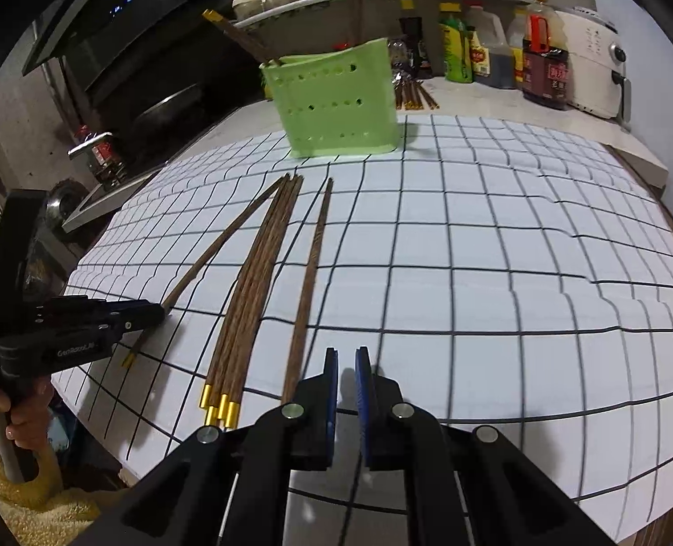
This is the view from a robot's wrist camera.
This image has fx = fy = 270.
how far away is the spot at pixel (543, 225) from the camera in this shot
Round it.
Depth: 0.17 m.
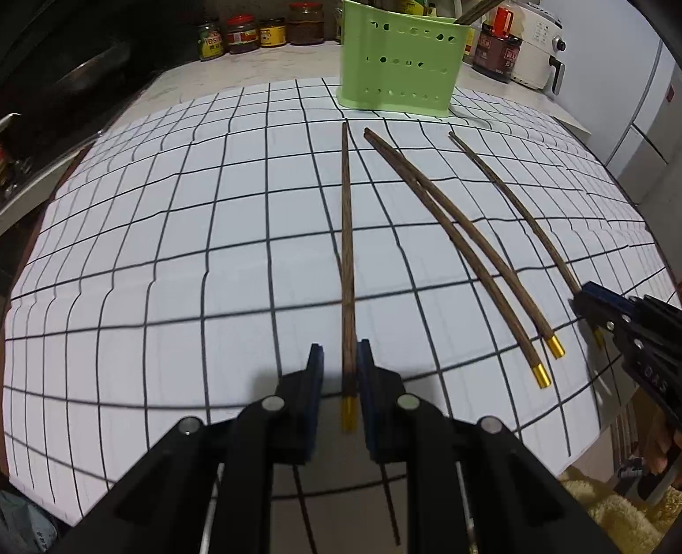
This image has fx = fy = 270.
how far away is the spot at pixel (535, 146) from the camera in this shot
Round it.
Depth: 0.28 m.
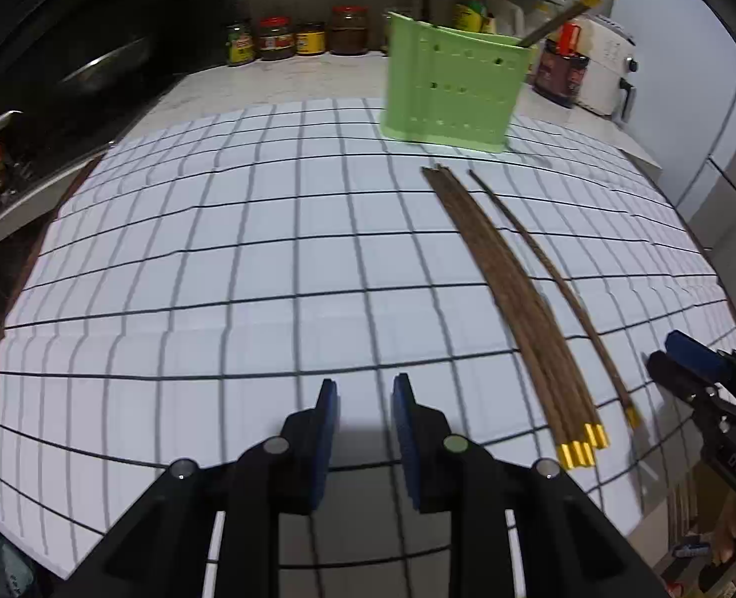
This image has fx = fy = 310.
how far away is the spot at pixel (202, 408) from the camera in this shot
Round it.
Depth: 0.13 m.
